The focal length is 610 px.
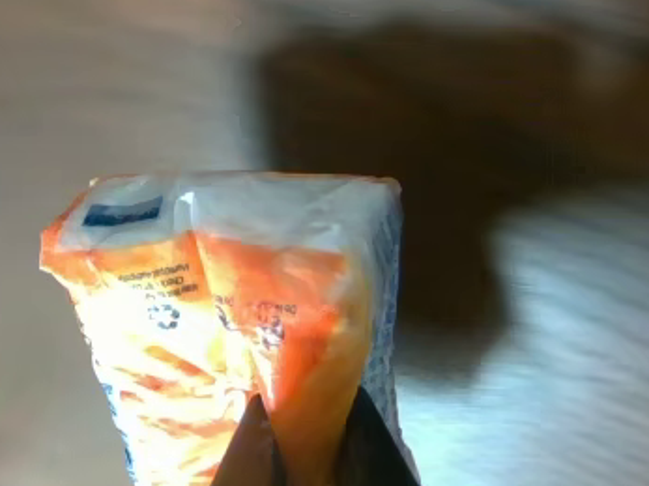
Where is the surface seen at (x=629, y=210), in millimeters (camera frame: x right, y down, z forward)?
(47, -5, 96)

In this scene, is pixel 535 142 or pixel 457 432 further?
pixel 457 432

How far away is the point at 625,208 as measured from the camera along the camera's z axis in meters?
0.096

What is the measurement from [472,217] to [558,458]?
54 millimetres

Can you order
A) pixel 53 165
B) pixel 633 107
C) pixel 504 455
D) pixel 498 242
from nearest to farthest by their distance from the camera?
pixel 633 107 → pixel 498 242 → pixel 504 455 → pixel 53 165

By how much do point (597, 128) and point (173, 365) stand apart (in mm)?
77

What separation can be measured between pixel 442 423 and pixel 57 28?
0.412 ft

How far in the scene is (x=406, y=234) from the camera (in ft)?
0.383

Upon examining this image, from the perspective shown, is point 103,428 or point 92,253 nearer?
point 92,253

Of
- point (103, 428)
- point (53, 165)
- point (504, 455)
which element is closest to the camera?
point (504, 455)

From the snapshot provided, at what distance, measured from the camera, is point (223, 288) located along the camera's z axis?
0.082m

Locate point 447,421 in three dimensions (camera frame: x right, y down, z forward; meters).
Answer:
(0.027, 0.039, 0.134)

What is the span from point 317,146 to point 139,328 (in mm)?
48

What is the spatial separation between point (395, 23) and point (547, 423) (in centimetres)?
8.1

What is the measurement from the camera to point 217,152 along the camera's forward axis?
13.0 cm

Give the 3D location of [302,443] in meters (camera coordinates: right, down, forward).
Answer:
(-0.003, 0.026, 0.080)

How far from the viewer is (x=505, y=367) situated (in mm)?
120

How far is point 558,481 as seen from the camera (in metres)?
0.127

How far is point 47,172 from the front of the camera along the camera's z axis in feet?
0.536

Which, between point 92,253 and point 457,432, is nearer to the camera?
point 92,253

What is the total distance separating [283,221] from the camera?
0.272 ft

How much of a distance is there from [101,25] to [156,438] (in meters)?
0.088

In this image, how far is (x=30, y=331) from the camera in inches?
8.25
